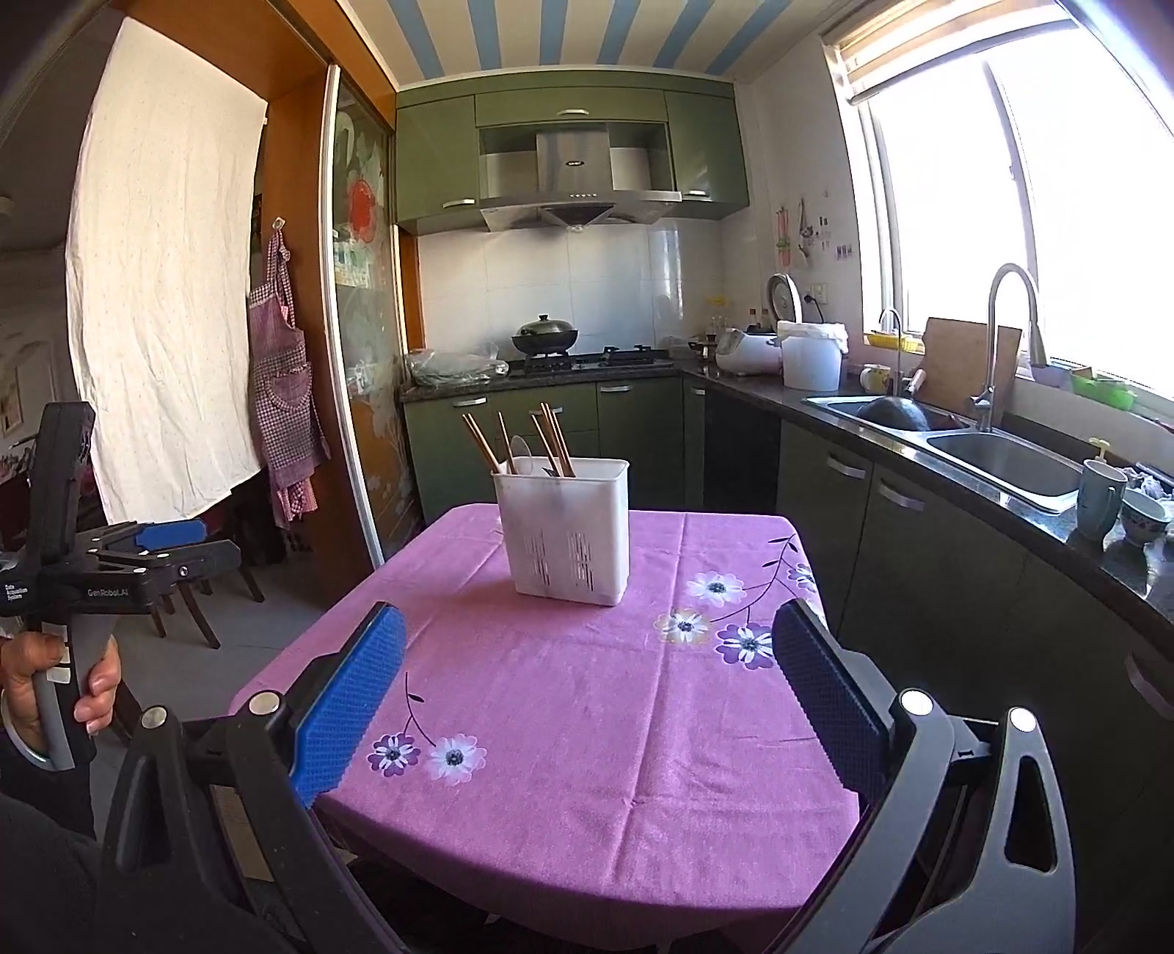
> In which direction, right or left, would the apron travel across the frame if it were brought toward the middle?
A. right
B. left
A.
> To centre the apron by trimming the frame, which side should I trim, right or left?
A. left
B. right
B.
